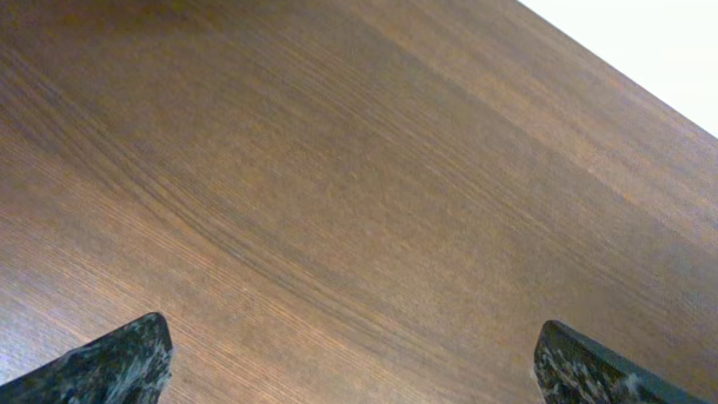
For this image, is the camera closer to point column 566, row 164 or not, when compared with point column 20, row 328?
a: Yes
b: No
-> b
Point column 603, row 77 — depth?
a: 44.7 cm
b: 77.1 cm
-> a
Depth to point column 530, row 148, please.
a: 58.0 cm
b: 40.4 cm
-> b
